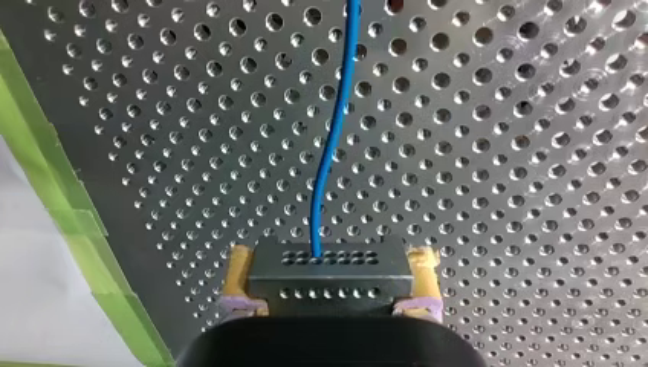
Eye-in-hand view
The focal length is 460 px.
Q: Distance between the black connector block located at (329, 288) and the spot at pixel (570, 242) please
Reply in plain English.
A: About 9.0 inches, straight-line.
Q: what is distance between the spot at pixel (388, 136) and the spot at pixel (252, 196)
Reply in plain English.
A: Roughly 3.9 inches in a straight line.
Q: How far into the scene is the spot at pixel (2, 52), counting from the camera? Reply in plain English.
A: Somewhere near 10.6 inches.
